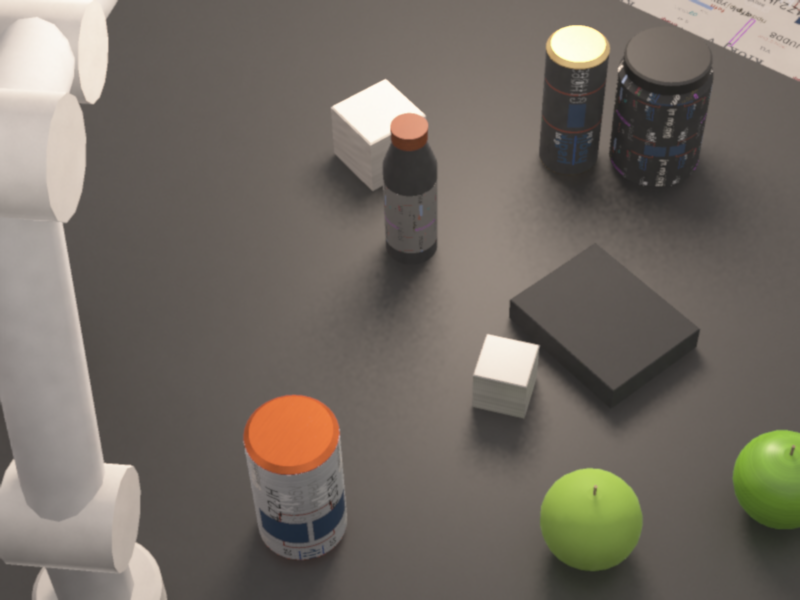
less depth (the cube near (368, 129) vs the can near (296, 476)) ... The can.
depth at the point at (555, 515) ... 1.09 metres.
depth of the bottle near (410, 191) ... 1.24 metres.
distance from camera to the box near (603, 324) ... 1.23 metres.
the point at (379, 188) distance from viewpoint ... 1.37 metres.
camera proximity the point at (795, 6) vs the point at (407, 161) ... The point at (407, 161).
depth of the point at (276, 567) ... 1.13 metres.
